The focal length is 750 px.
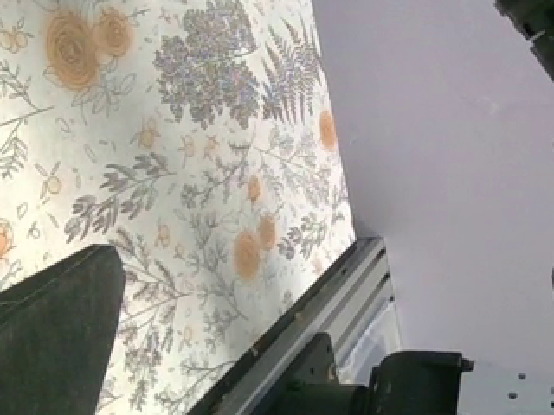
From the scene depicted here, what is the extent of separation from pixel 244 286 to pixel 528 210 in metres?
0.369

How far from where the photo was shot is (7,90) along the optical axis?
37.7 cm

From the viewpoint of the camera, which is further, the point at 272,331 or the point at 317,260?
the point at 317,260

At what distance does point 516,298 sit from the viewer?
82.8cm

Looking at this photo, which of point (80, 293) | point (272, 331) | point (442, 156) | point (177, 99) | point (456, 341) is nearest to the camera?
point (80, 293)

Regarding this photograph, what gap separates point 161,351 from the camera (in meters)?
0.474

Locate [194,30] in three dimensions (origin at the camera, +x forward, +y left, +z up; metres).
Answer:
(0.538, 0.058, 0.128)

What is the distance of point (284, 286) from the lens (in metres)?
0.637

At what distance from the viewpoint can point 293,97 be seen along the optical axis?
683 millimetres

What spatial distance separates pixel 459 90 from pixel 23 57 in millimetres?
505

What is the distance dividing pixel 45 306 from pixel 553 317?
789mm

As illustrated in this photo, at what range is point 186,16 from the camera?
1.738 feet

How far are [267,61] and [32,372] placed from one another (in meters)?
0.549

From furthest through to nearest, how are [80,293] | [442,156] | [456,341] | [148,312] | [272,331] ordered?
1. [456,341]
2. [442,156]
3. [272,331]
4. [148,312]
5. [80,293]

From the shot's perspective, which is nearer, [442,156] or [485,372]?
[485,372]

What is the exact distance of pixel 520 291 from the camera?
82.3cm

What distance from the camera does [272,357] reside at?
23.52 inches

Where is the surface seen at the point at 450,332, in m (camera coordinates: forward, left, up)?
(0.877, -0.207, -0.148)

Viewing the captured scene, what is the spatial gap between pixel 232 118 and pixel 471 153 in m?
0.325

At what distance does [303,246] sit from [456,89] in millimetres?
250

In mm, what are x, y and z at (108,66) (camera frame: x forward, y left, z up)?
(448, 99, 84)

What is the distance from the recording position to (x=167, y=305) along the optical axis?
1.582 feet

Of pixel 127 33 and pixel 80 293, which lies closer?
pixel 80 293
